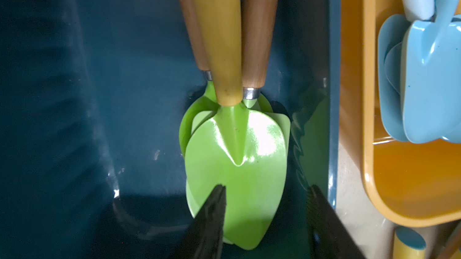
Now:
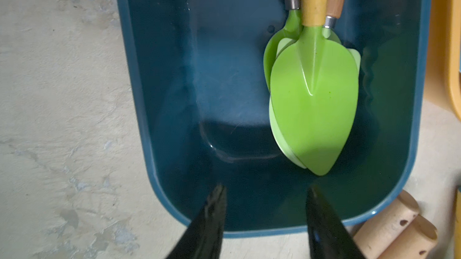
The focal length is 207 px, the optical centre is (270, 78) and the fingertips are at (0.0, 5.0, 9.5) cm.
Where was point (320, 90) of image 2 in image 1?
[246, 161]
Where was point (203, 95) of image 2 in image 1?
[116, 168]
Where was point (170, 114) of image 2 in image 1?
[64, 210]
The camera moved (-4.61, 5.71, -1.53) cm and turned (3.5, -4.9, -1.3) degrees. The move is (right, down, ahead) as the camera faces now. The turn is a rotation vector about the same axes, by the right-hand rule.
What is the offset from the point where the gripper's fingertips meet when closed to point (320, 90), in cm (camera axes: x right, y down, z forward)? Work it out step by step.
Same point in image 1: (246, 161)
Lens distortion: small
Without the rotation = (246, 161) rotated by (-3.5, 4.9, 1.3) degrees = (261, 175)
Disparity in y = 175 - 90 = 85 px
Pixels from centre = 175 - 78 = 97 px
Depth = (focal length * move down - pixels from centre * move ahead) / disparity = (207 * 5.71 - 97 * (-1.53)) / 85 = (1181.97 - (-148.41)) / 85 = 1330.38 / 85 = 15.7 cm
Right of the camera = (x - centre x) * depth / focal length = (320 - 270) * 15.7 / 207 = 3.8 cm
Down from the camera = (y - centre y) * depth / focal length = (90 - 78) * 15.7 / 207 = 0.9 cm
From the fingertips = (right, down, depth) - fingertips = (3.8, 0.9, 15.7) - (0.0, 5.0, 9.5) = (3.8, -4.1, 6.2) cm
Would the fingertips close on that exact spot? no
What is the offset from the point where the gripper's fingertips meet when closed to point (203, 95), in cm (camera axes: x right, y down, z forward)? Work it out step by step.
Same point in image 1: (116, 168)
Lens distortion: small
Without the rotation = (116, 168) rotated by (-3.5, 4.9, 1.3) degrees = (136, 174)
Disparity in y = 174 - 95 = 79 px
Pixels from centre = 174 - 78 = 96 px
Depth = (focal length * move down - pixels from centre * move ahead) / disparity = (207 * 5.71 - 96 * (-1.53)) / 79 = (1181.97 - (-146.88)) / 79 = 1328.85 / 79 = 16.8 cm
Right of the camera = (x - centre x) * depth / focal length = (203 - 270) * 16.8 / 207 = -5.4 cm
Down from the camera = (y - centre y) * depth / focal length = (95 - 78) * 16.8 / 207 = 1.4 cm
From the fingertips = (right, down, depth) - fingertips = (-5.4, 1.4, 16.8) - (0.0, 5.0, 9.5) = (-5.4, -3.6, 7.3) cm
Would the fingertips close on that exact spot? no
